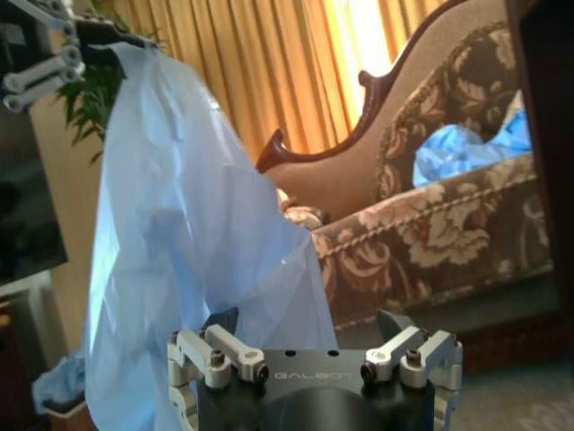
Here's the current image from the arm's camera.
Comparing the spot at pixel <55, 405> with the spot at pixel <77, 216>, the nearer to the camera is the spot at pixel <55, 405>.
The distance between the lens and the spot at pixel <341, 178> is 1.65 meters.
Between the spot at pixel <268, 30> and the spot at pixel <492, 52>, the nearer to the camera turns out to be the spot at pixel <492, 52>.
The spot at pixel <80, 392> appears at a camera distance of 1.29 meters.
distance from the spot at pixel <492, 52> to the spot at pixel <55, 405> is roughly 2.29 meters
